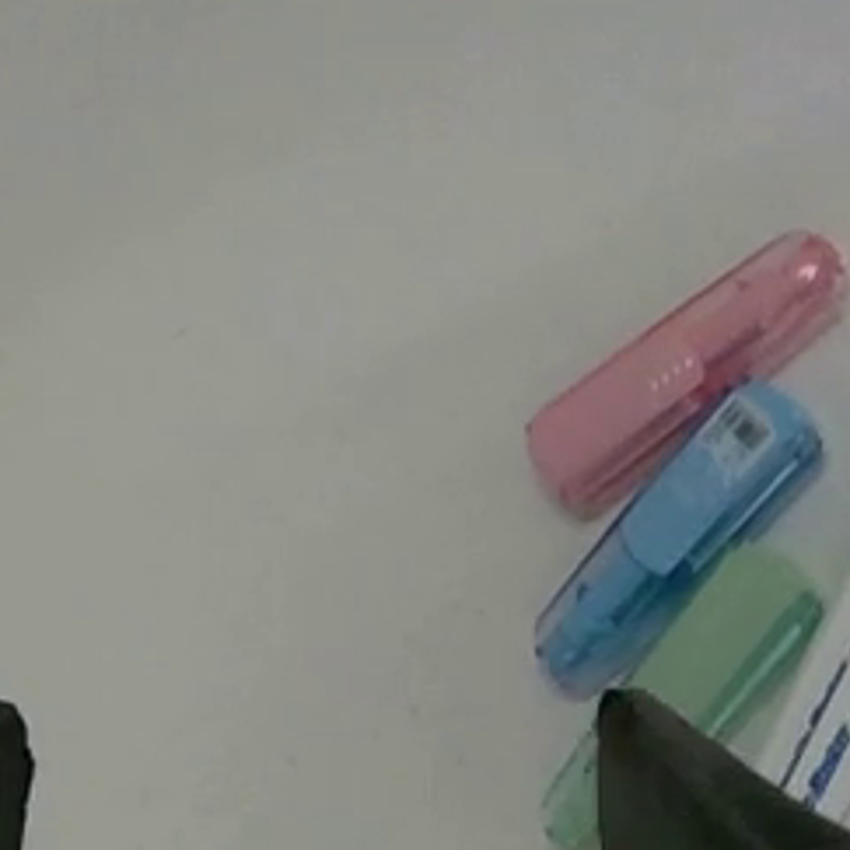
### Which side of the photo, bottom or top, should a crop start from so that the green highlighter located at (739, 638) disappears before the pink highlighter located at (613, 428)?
Bottom

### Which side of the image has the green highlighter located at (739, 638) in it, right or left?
Right

